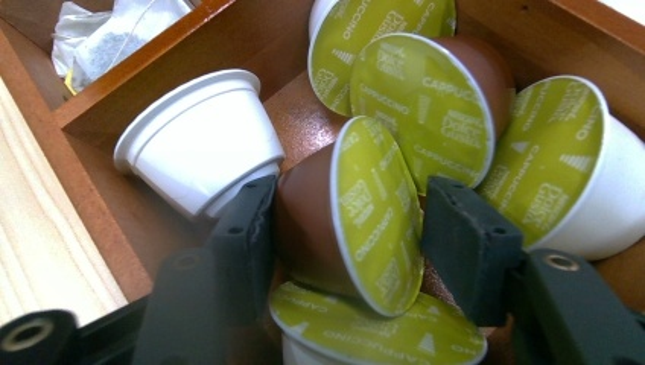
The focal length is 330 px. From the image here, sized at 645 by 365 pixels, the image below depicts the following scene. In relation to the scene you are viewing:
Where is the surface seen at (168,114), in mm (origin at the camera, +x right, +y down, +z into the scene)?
(-42, -19, 90)

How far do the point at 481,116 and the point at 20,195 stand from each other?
0.627ft

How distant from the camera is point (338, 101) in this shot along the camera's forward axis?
0.122m

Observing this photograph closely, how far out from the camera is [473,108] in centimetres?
9.2

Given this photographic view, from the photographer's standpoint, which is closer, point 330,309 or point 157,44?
point 330,309

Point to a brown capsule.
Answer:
(343, 218)

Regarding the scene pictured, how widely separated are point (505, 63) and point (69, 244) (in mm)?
181

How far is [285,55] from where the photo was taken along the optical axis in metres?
0.133

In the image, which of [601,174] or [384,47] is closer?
[601,174]

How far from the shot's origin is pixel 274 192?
88 mm

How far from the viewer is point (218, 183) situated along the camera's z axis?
0.094 meters

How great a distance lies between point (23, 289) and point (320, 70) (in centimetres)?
14.8

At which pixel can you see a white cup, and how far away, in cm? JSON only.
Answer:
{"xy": [196, 140], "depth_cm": 9.2}

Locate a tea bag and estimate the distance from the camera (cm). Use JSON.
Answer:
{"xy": [114, 29], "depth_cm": 12.3}

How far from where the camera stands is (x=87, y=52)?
122 millimetres

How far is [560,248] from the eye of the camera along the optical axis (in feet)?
0.264

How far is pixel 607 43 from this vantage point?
0.082 m

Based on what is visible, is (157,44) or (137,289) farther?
(157,44)

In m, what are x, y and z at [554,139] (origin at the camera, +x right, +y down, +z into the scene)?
(0.061, -0.012, 0.085)

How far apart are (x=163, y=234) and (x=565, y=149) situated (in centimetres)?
11.3
